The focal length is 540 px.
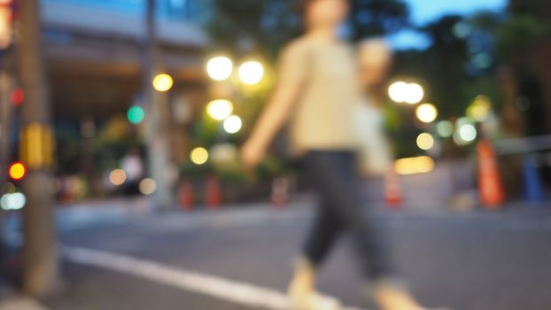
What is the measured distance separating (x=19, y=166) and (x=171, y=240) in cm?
284

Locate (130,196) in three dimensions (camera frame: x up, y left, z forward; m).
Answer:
(-1.30, 4.57, 17.05)

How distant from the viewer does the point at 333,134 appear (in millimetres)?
2646

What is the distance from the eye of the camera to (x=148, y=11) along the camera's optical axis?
46.3ft

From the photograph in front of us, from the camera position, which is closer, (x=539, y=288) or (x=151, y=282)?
(x=539, y=288)

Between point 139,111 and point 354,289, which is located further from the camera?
point 139,111

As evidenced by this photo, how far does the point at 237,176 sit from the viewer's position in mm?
16234

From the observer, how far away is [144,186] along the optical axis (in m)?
25.9

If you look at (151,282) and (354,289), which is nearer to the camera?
(354,289)

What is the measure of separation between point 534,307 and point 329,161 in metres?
1.38

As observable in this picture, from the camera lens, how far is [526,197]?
9.03 m

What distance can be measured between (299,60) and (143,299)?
228cm

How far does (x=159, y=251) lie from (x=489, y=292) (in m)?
4.27

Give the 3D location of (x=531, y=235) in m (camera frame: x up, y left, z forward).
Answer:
(-0.79, -2.54, 5.35)

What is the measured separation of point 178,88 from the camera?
34.8 meters

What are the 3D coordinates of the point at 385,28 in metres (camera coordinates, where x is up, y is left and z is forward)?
(3.62, -3.16, 15.49)

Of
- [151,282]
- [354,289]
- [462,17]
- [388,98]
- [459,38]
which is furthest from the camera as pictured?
[388,98]

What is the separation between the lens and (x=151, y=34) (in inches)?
558

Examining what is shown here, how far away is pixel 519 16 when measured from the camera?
9.70 meters

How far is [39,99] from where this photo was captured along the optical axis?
15.2 ft

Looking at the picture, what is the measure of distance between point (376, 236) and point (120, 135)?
33.7 meters

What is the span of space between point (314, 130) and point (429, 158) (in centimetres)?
2810

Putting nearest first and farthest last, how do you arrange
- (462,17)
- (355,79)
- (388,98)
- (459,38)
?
(355,79), (462,17), (459,38), (388,98)
